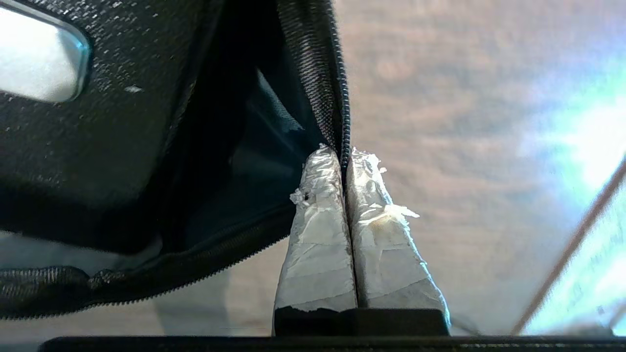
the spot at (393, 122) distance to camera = 27 cm.
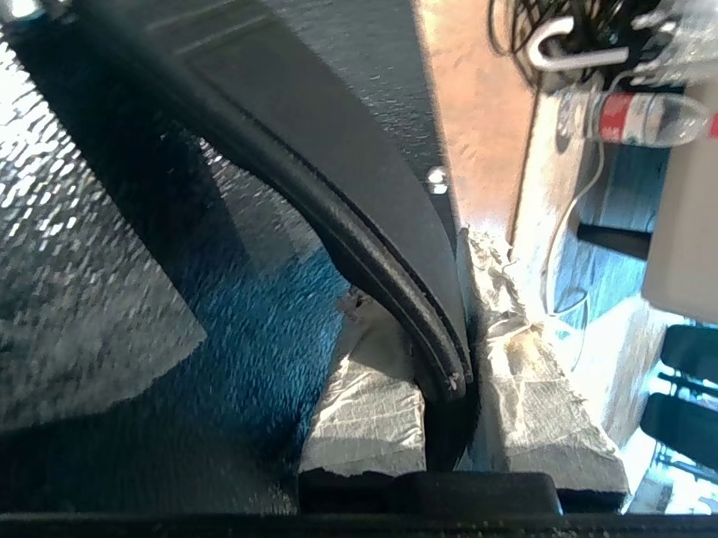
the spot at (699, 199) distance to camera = 63 cm.
